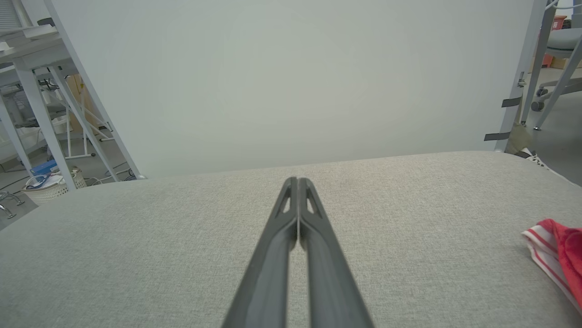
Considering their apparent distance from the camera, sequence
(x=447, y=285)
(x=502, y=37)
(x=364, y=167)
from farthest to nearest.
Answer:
1. (x=502, y=37)
2. (x=364, y=167)
3. (x=447, y=285)

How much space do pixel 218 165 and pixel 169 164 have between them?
0.185 m

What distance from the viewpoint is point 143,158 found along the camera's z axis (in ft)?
2.618

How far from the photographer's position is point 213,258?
26.6 centimetres

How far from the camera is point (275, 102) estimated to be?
0.633 m

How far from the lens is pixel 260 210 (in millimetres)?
331

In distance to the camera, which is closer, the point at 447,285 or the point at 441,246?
the point at 447,285

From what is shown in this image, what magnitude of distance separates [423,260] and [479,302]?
5.3 cm

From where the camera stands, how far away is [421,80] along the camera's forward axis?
0.556 meters

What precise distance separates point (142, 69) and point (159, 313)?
2.165 ft

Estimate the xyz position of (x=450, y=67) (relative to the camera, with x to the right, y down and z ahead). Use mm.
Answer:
(390, -232, 533)

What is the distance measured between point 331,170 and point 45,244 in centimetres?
50.2

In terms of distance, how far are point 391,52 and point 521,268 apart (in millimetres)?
496

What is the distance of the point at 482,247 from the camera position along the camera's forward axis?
0.749ft

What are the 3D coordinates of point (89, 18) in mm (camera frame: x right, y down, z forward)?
(-546, -393, 577)

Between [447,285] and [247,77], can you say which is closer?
[447,285]

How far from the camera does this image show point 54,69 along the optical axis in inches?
42.72

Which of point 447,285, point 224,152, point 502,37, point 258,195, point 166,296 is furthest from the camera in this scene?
point 224,152

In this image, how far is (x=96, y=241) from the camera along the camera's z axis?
1.082ft

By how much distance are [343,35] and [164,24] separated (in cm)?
45.7

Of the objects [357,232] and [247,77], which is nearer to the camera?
[357,232]

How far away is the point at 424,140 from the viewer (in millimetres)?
630

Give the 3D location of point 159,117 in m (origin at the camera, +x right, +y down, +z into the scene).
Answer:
(-0.417, -0.143, 0.706)
